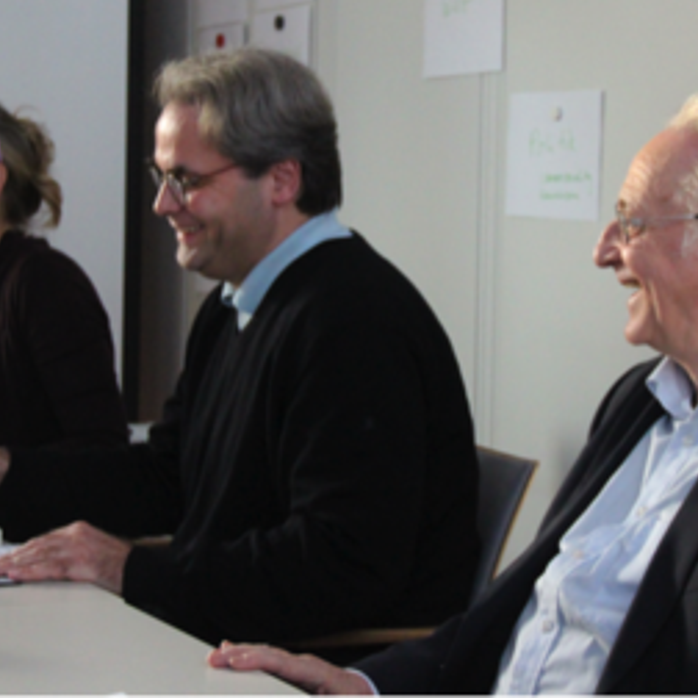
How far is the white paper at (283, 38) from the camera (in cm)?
341.2
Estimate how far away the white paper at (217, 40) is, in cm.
372.5
